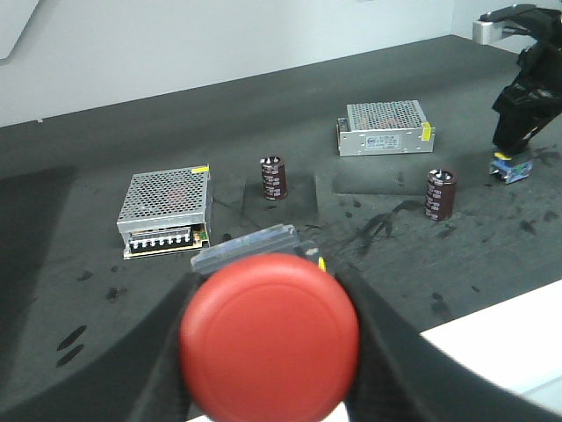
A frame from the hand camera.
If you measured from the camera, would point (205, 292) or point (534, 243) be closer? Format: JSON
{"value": "point (205, 292)"}
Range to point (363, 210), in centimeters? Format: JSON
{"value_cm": 51.6}
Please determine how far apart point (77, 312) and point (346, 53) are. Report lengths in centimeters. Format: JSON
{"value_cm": 83.7}
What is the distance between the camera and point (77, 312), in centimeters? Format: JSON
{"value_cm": 42.6}
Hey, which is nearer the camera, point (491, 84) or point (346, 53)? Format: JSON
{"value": "point (491, 84)"}
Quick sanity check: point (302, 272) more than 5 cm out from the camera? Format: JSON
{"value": true}
